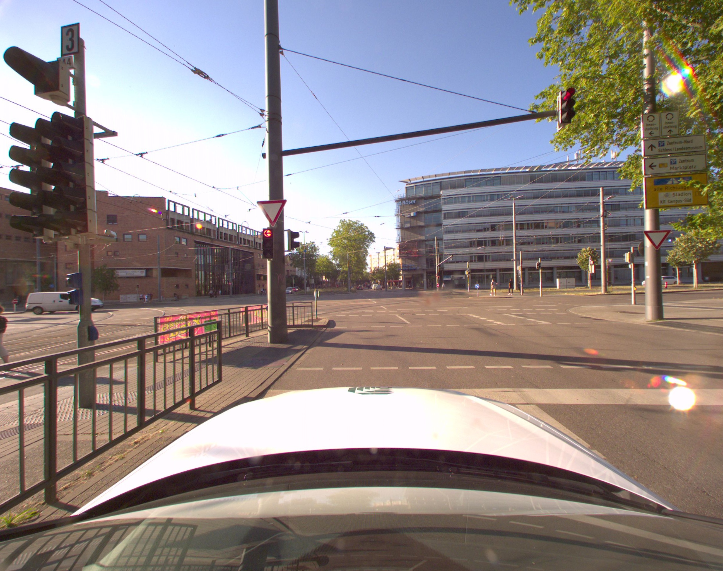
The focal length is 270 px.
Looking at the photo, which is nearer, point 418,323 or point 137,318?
point 418,323

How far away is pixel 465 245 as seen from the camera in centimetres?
5910

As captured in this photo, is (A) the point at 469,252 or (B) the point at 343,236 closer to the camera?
(A) the point at 469,252

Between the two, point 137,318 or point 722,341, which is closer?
point 722,341

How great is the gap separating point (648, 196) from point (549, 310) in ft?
21.8

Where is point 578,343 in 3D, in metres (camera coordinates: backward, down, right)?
(-6.73, 1.47, 5.28)

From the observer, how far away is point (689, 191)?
990 cm

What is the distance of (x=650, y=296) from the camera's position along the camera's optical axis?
20934 mm

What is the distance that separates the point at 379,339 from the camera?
773 centimetres

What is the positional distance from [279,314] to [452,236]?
57.4m

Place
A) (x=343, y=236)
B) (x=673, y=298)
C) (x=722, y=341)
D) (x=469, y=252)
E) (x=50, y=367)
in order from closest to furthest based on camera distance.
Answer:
(x=50, y=367) → (x=722, y=341) → (x=673, y=298) → (x=469, y=252) → (x=343, y=236)

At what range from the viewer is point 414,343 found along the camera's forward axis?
23.4ft

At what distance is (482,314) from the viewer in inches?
532

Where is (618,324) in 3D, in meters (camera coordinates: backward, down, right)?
(-9.72, 1.43, 9.06)

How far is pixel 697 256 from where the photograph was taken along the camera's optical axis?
2651 centimetres

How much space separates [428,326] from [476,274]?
54850 mm

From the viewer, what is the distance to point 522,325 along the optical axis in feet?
32.0

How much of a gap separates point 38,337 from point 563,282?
51568 millimetres

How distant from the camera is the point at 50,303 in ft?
75.8

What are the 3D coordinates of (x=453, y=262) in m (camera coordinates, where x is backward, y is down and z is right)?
(-59.83, -4.69, 19.13)

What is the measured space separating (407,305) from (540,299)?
36.8 feet

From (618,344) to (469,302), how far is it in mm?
13723

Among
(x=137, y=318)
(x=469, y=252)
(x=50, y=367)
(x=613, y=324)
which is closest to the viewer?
(x=50, y=367)
